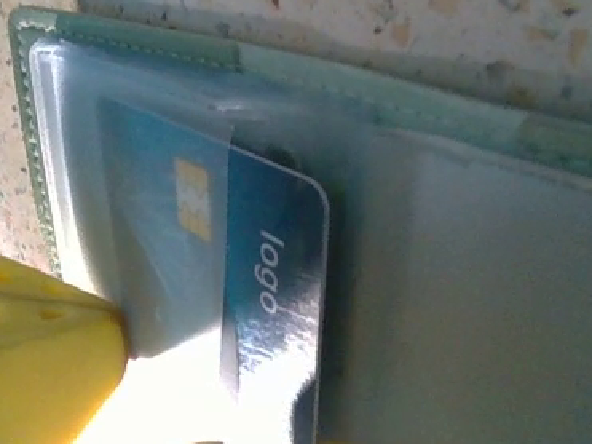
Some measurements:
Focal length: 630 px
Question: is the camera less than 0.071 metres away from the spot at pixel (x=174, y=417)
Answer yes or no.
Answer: No.

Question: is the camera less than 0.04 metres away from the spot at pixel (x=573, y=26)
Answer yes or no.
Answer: No.

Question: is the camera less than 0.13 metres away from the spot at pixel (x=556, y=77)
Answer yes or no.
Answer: Yes.

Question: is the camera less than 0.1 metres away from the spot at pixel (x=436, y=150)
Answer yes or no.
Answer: Yes.

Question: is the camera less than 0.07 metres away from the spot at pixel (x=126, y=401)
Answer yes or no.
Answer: No.

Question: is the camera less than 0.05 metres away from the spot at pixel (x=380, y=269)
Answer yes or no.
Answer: No.

